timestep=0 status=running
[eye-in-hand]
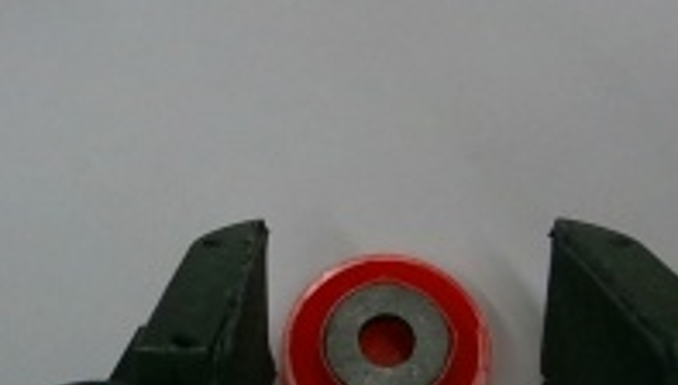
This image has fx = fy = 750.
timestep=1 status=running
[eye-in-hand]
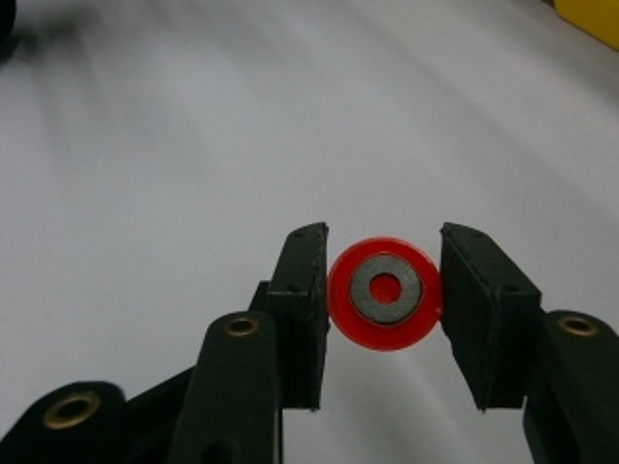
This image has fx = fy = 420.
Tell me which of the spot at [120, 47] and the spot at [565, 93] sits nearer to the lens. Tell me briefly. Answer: Looks like the spot at [565, 93].
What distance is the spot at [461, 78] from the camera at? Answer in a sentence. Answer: Its depth is about 23.3 cm.
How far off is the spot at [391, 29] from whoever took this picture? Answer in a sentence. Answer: The spot at [391, 29] sits about 26.8 cm away.
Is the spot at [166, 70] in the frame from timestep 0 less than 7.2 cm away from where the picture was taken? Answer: Nope.
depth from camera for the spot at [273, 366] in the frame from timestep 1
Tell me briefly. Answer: 6.0 cm.
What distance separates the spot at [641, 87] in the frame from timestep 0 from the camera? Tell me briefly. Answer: 13.3 cm, roughly.
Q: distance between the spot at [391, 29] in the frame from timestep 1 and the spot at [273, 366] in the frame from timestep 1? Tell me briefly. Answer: Around 26.3 cm, point to point.
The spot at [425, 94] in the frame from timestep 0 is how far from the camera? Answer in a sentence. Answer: It's roughly 13.5 cm from the lens.
